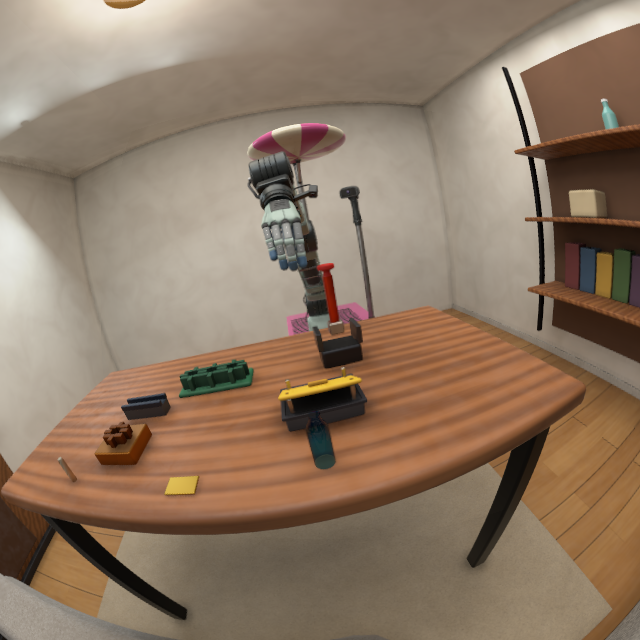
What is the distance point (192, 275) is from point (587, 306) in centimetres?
345.3

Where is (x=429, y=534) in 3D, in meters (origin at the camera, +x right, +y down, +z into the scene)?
(0.438, 0.859, 0.824)

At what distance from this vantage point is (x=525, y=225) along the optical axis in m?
1.85

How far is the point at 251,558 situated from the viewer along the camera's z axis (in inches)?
32.78

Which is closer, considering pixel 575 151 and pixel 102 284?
pixel 575 151

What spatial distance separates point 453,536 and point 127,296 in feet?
11.80

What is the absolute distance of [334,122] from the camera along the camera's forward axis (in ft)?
8.48

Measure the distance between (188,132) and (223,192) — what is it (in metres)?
0.89

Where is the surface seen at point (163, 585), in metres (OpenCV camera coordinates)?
(-0.655, 1.111, 0.648)

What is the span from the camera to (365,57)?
62.97 inches

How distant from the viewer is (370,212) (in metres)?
2.93

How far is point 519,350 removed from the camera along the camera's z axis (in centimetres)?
54.6

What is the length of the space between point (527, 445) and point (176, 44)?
100.29 inches

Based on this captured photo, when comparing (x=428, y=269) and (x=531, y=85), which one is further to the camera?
(x=428, y=269)

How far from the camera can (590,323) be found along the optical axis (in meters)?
1.34

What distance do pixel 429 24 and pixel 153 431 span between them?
271.1 centimetres

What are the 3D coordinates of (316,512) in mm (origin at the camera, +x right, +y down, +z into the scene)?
(-5, 249, 302)

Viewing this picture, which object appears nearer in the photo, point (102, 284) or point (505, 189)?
point (505, 189)

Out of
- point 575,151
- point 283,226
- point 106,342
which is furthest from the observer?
point 106,342

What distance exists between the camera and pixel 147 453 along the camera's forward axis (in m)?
0.42

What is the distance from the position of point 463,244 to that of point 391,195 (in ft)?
3.30

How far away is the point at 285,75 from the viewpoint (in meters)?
1.78

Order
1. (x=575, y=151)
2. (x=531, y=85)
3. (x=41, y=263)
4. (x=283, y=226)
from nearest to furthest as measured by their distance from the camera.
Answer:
(x=283, y=226)
(x=575, y=151)
(x=531, y=85)
(x=41, y=263)
